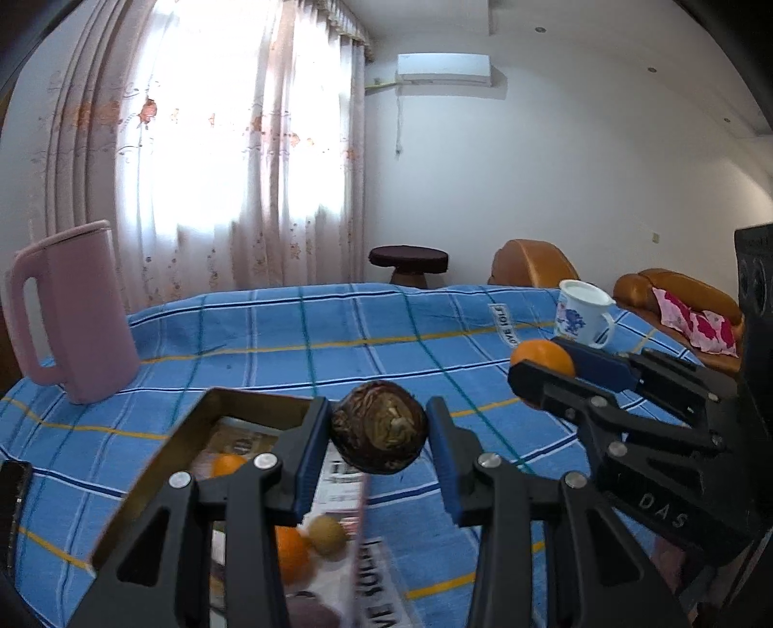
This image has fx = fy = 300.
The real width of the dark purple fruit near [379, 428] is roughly 36 millimetres.
